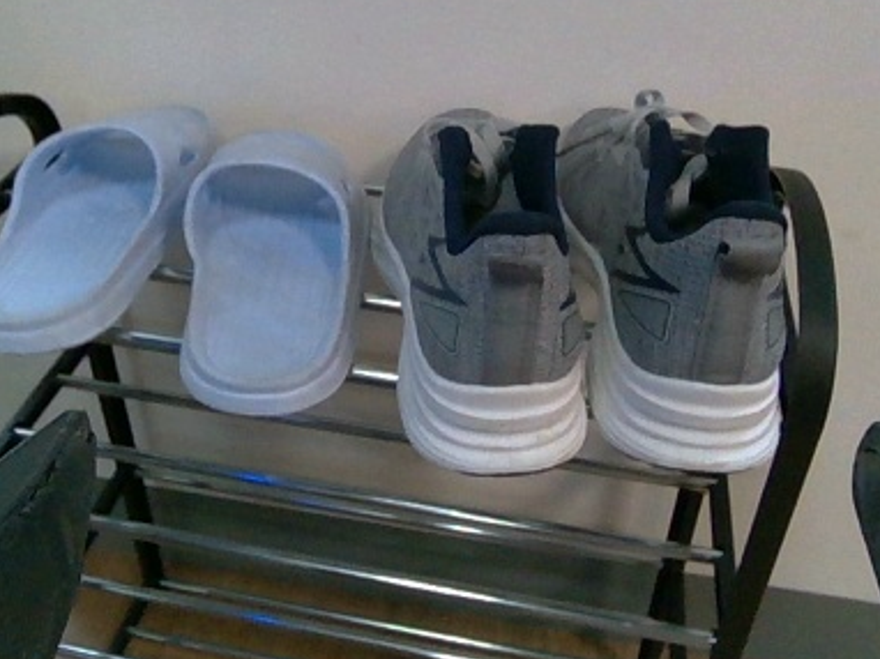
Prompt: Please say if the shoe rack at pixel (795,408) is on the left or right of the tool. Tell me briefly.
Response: For the shoe rack at pixel (795,408), it's right.

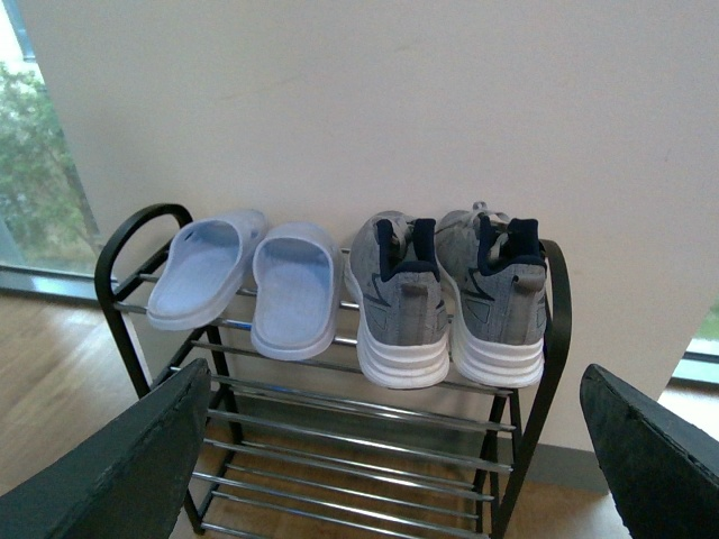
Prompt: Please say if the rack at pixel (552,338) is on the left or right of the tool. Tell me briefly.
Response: For the rack at pixel (552,338), it's right.

